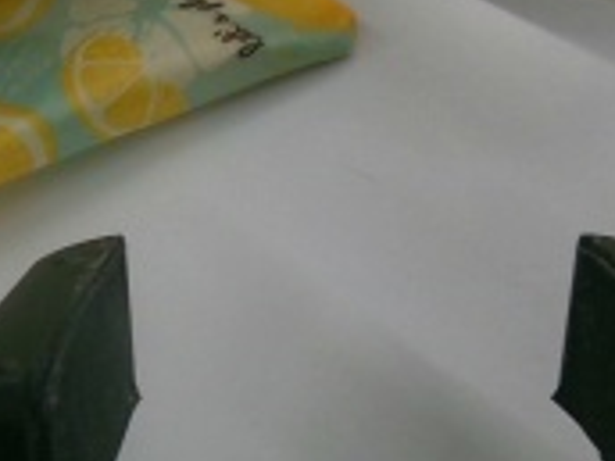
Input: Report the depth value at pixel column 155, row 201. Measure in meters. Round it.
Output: Around 0.16 meters
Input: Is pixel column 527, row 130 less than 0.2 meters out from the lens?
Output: Yes
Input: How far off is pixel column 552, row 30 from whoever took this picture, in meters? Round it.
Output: Around 0.18 meters
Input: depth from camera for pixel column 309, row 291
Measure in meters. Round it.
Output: Around 0.14 meters
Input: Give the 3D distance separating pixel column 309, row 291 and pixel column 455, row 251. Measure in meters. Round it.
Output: Around 0.03 meters
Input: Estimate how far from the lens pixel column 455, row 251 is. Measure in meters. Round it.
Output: Around 0.15 meters
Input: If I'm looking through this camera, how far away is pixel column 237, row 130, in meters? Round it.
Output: Around 0.17 meters
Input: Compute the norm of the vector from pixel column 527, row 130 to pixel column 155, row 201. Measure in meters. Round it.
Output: Around 0.08 meters
